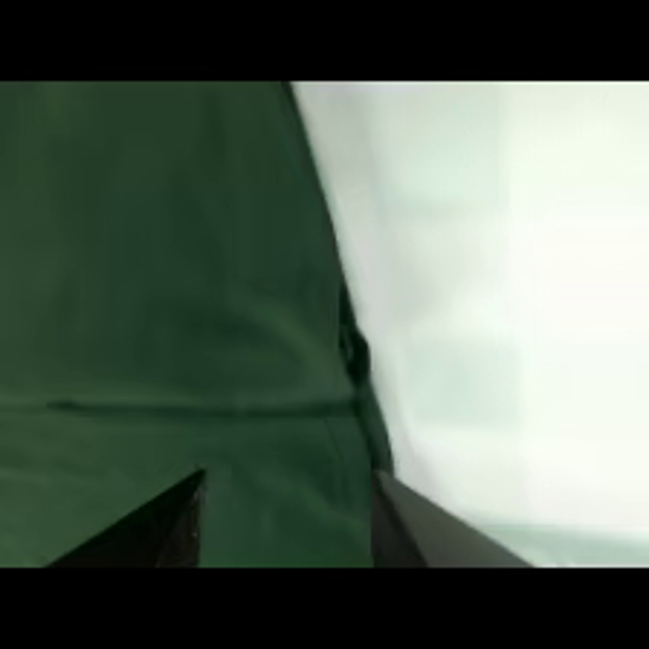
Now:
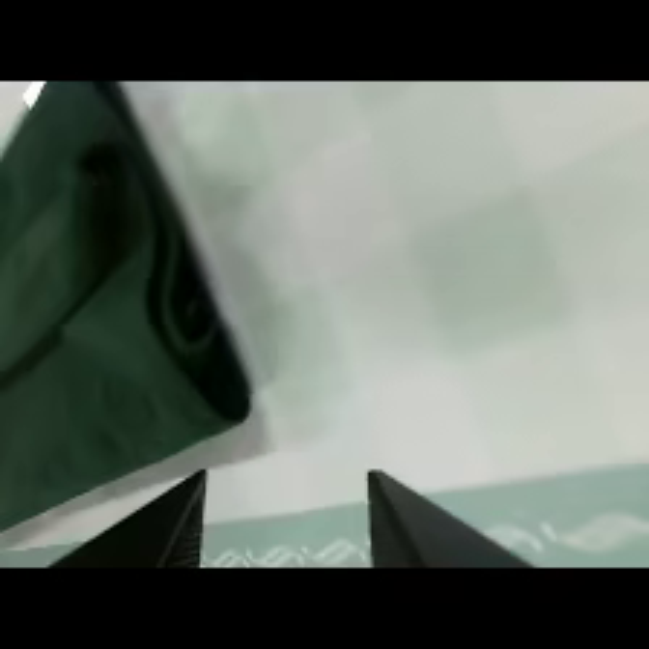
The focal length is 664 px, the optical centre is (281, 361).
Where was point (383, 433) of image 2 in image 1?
[513, 484]
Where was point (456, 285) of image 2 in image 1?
out of view
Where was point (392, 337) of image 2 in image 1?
[562, 410]
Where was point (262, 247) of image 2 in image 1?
[418, 274]
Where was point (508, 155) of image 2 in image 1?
out of view
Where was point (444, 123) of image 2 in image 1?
out of view
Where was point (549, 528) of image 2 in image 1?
out of view
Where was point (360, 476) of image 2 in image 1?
[467, 509]
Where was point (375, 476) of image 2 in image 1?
on the gripper
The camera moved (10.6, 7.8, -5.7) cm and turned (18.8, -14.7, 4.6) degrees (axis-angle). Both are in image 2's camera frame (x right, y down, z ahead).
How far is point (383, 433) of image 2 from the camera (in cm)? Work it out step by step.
In image 1: (513, 484)
Lens distortion: small
With the camera's turn undone = (513, 484) rotated by (-18.8, 14.7, -4.6) degrees = (802, 741)
Parallax in x = 802 - 383 = 419 px
Pixels from centre = 802 - 281 = 521 px
Depth = (focal length * move right - pixels from centre * move ahead) / parallax = (664 * 10.6 - 521 * (-5.7)) / 419 = (7038.4 - (-2969.7)) / 419 = 10008.1 / 419 = 23.9 cm
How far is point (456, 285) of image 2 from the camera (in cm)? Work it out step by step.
In image 1: out of view, so can't triangulate
Depth ≈ 20.6 cm
